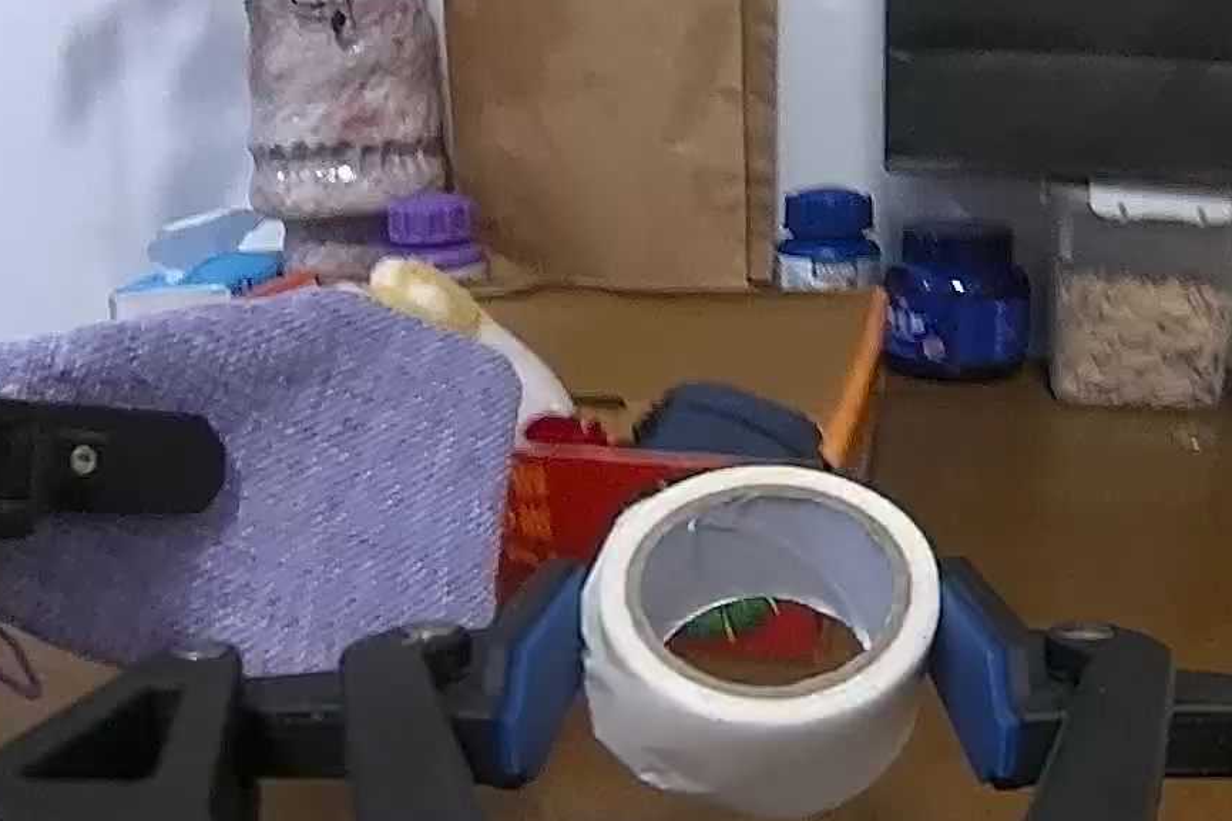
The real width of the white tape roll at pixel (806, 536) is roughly 1.7 in.
